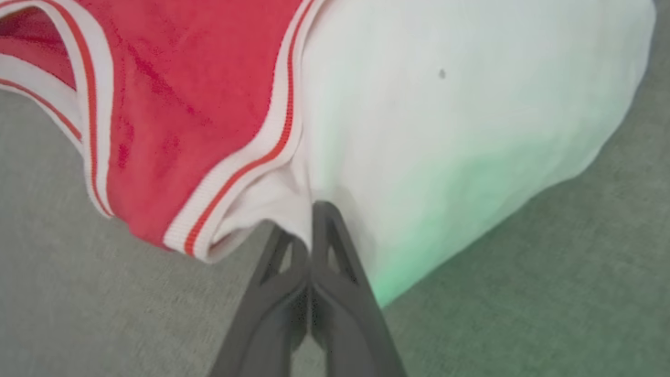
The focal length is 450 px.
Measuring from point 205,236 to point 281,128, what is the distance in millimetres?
41

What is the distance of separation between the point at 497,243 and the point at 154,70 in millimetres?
139

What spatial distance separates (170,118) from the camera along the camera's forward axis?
16.3 cm

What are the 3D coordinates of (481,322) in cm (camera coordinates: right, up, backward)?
(4.1, -3.7, -13.5)

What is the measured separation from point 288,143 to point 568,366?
0.320 feet

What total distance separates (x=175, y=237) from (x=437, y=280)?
8.1 cm

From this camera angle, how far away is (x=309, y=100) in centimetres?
12.8

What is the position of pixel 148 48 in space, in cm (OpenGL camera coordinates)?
(-7.6, 5.7, -17.3)

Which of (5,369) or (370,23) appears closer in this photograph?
(370,23)

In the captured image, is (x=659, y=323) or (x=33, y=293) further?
(x=33, y=293)

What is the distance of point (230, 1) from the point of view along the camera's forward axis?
168 millimetres

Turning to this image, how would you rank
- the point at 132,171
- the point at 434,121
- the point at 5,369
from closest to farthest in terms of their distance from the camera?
the point at 434,121 → the point at 132,171 → the point at 5,369

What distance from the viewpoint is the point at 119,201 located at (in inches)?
6.26

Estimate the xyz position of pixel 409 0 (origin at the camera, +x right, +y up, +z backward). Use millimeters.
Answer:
(22, 56, -132)

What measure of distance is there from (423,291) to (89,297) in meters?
0.137

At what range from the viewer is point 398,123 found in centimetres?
12.0

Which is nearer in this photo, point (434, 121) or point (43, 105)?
point (434, 121)

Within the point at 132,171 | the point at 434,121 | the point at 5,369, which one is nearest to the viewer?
the point at 434,121

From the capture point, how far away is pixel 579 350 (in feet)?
0.416

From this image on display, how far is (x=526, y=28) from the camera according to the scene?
123mm

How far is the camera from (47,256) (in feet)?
0.645

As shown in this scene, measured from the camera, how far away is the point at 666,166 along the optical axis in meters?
0.122

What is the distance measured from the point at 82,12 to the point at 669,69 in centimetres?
21.1
